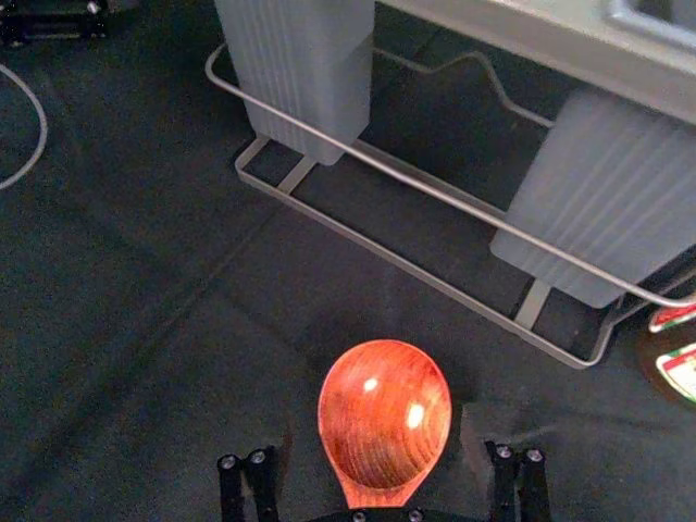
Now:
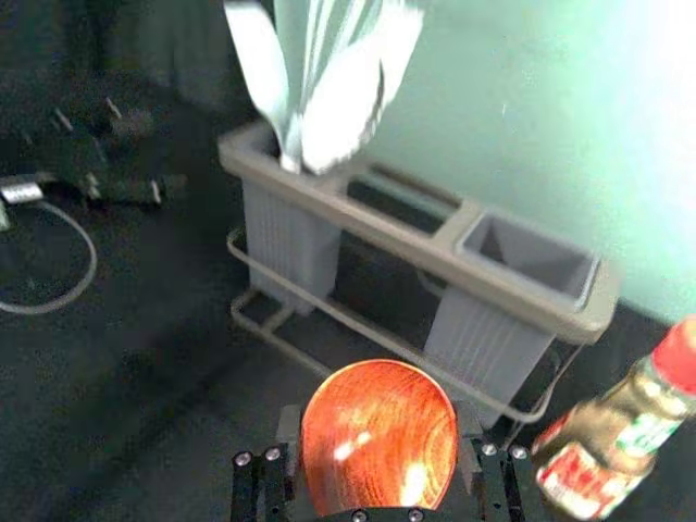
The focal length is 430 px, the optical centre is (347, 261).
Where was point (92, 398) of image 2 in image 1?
[79, 292]
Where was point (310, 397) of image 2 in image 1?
[346, 274]
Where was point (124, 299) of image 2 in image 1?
[97, 165]
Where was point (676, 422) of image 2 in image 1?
out of view
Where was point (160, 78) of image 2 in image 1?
out of view
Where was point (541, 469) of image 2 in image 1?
[665, 357]
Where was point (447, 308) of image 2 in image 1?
[563, 140]
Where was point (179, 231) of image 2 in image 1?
[156, 66]
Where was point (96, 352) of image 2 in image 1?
[74, 235]
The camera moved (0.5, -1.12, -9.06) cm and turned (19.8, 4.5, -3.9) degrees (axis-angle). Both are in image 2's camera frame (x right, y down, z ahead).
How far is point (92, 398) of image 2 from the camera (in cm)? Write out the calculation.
Same point in image 1: (79, 292)
Lens distortion: small
With the camera's turn undone = (79, 292) rotated by (-19.8, -4.5, 3.9) degrees = (-4, 435)
Disparity in x = -4 - 92 = -96 px
Pixels from centre = -4 - 347 = -351 px
Depth = (focal length × move right - pixels from centre × move ahead) / disparity = (430 × 0.5 - (-351) × (-9.06)) / (-96) = (215 - 3180.06) / (-96) = -2965.06 / (-96) = 30.9 cm
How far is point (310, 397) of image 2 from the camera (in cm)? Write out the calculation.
Same point in image 1: (346, 274)
Lens distortion: small
With the camera's turn undone = (346, 274) rotated by (-19.8, -4.5, 3.9) degrees = (304, 430)
Disparity in y = 430 - 397 = 33 px
Pixels from centre = 430 - 261 = 169 px
Depth = (focal length × move down - pixels from centre × move ahead) / disparity = (430 × (-1.12) - 169 × (-9.06)) / 33 = (-481.6 - (-1531.14)) / 33 = 1049.54 / 33 = 31.8 cm
